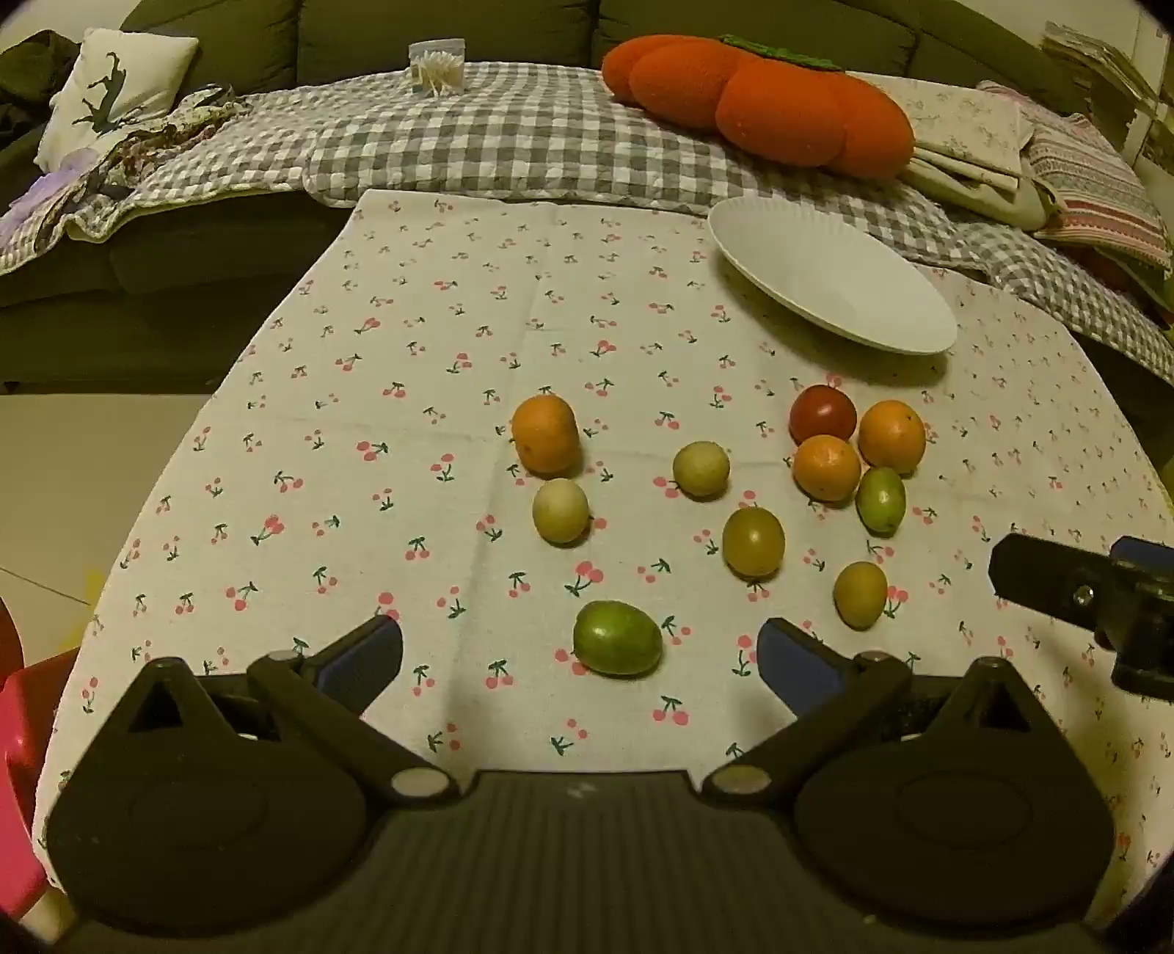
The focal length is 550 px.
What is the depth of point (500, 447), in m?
0.272
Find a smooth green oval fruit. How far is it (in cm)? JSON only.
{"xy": [862, 584], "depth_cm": 21.3}
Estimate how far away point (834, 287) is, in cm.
40.3
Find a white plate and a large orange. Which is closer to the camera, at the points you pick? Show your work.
White plate: at (808, 260), depth ≈ 40.7 cm
Large orange: at (544, 428), depth ≈ 24.4 cm
Comparison: 24.4 < 40.7
Closer: large orange
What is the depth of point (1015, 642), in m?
0.214
